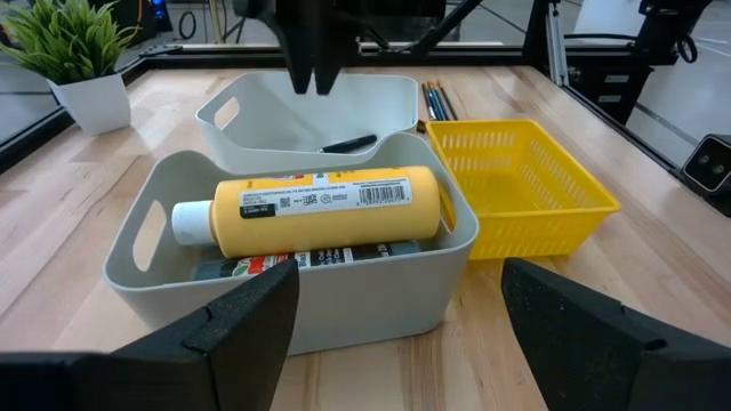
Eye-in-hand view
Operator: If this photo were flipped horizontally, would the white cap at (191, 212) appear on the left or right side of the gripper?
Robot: Right
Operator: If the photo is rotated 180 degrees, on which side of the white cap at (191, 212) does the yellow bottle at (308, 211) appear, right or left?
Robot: Left
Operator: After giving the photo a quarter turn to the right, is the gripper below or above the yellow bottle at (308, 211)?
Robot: Below
